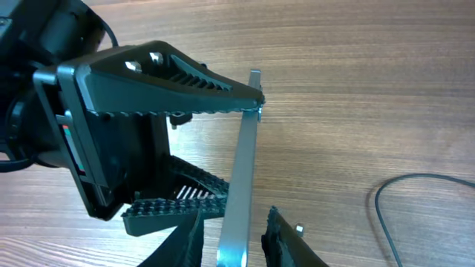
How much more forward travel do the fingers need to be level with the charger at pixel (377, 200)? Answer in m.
About 0.190 m

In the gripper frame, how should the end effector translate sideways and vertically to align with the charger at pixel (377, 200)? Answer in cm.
Right: 19.5 cm, then down: 15.1 cm

